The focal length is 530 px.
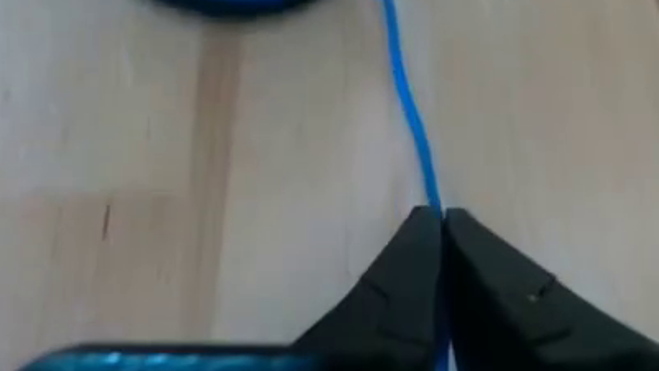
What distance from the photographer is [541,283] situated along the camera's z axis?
0.07 metres

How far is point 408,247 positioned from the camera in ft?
0.27

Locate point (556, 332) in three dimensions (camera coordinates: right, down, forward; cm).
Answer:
(2.5, 1.6, 5.8)

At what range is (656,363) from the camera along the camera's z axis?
0.111ft

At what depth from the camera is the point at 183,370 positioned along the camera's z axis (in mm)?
36

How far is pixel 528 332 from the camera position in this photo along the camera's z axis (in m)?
0.06

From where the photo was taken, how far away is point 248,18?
6.33 inches

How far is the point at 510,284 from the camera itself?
2.72 inches

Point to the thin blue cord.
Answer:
(401, 97)

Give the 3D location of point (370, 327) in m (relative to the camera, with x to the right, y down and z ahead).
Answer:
(0.005, 0.016, 0.061)

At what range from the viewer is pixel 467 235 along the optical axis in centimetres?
8.7
